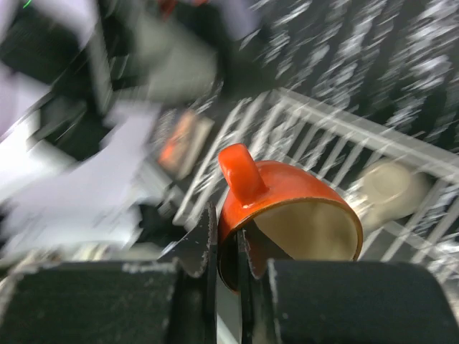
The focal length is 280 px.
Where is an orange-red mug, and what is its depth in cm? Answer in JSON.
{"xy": [300, 213], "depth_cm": 13.7}
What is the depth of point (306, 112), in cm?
49.9
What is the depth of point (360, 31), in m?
0.460
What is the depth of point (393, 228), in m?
0.376
